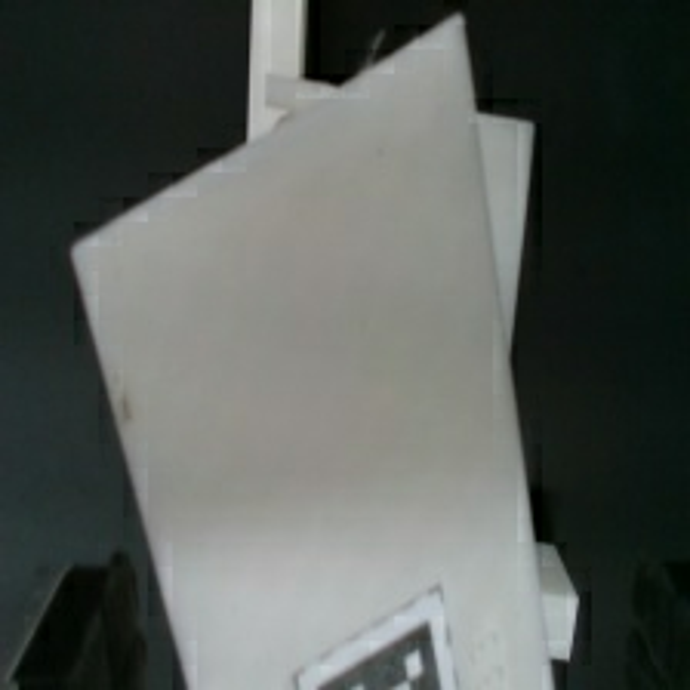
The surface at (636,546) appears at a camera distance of 27.3 cm.
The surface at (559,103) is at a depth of 23.5 cm.
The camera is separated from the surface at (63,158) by 23.5 cm.
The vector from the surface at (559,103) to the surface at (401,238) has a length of 19.5 cm.
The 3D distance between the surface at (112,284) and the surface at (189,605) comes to 3.1 cm.
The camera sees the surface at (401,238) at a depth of 7.3 cm.
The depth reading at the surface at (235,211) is 7.1 cm.
